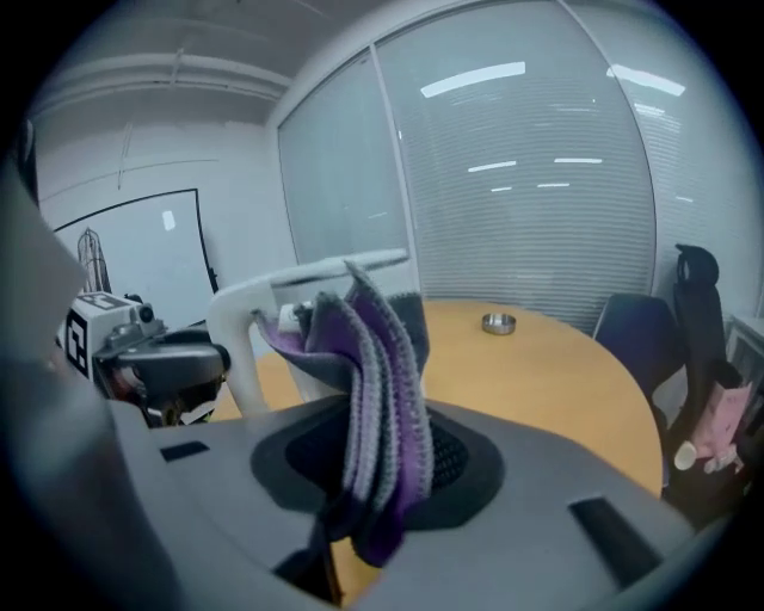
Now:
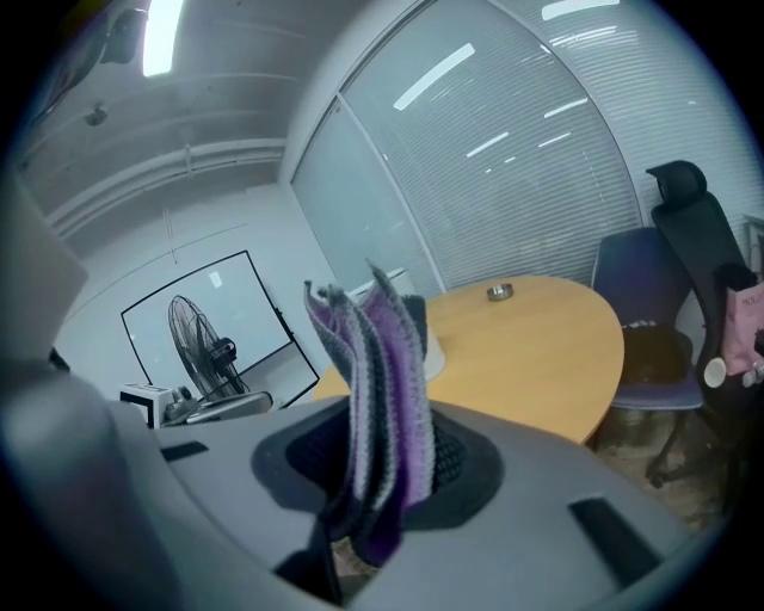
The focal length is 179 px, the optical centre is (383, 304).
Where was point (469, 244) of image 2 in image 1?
[464, 258]
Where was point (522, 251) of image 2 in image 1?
[521, 285]
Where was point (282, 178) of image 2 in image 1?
[270, 121]
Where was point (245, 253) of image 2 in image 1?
[194, 192]
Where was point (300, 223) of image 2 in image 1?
[272, 178]
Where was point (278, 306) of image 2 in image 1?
[215, 266]
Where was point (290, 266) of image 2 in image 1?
[244, 223]
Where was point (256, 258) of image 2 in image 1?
[205, 201]
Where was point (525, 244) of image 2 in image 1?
[528, 278]
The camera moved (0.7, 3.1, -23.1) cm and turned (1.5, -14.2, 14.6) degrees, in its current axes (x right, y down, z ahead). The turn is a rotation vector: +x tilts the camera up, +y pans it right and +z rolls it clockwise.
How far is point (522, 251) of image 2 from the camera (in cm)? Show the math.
Same point in image 1: (521, 285)
Lens distortion: too large to triangulate
Depth: about 71.4 cm
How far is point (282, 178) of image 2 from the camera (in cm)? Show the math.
Same point in image 1: (270, 121)
Lens distortion: too large to triangulate
Depth: about 161.6 cm
